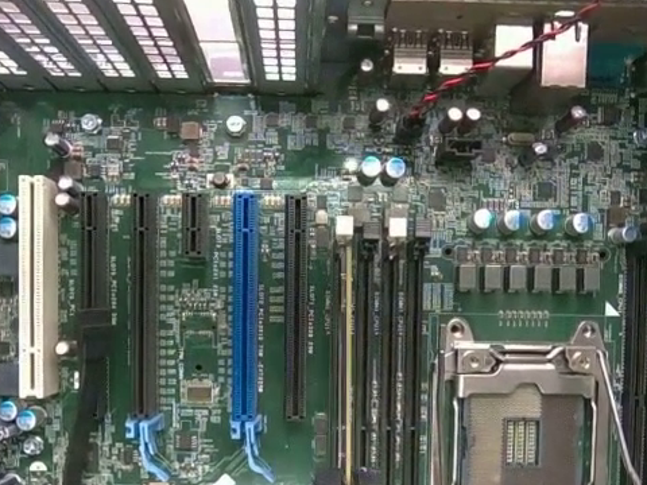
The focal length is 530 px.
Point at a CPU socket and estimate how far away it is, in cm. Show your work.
Location: (530, 406)
Edges: (452, 437), (609, 437)
Span in the image = 609 - 452 = 157 px
True span ≈ 6.8 cm
Depth = focal length * true span / span in the image = 530 * 6.8 / 157 = 23.0 cm
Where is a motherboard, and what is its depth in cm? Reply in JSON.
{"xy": [318, 288], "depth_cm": 21.9}
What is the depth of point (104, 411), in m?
0.22
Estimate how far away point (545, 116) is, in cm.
22.0
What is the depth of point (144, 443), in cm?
20.5
